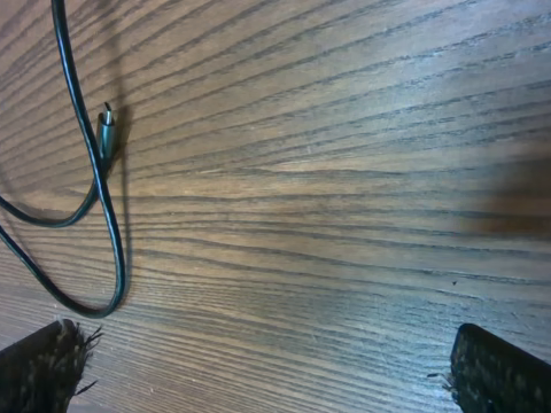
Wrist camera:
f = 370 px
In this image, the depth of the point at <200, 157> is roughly 16.9 centimetres.
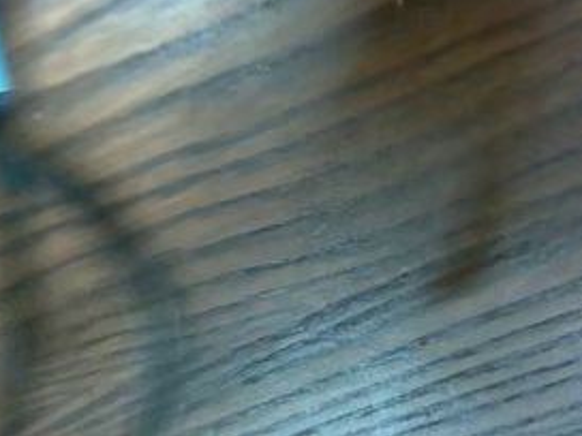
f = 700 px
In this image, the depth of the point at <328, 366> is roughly 13.2 centimetres.
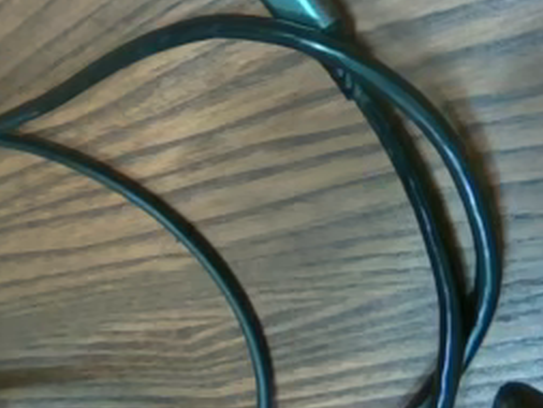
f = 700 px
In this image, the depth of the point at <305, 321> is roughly 17.7 centimetres.
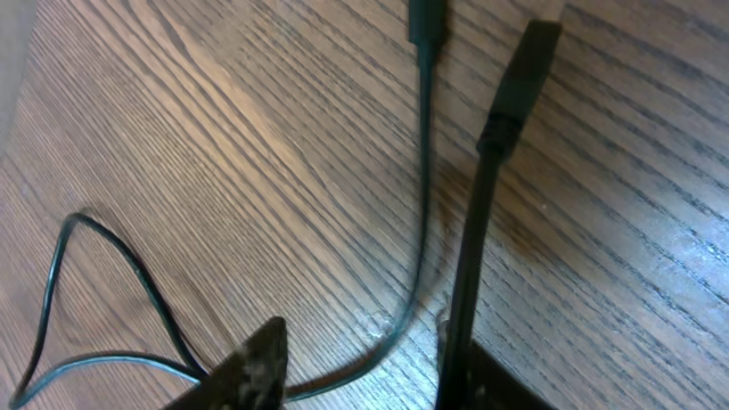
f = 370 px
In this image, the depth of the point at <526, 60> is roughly 10.2 centimetres.
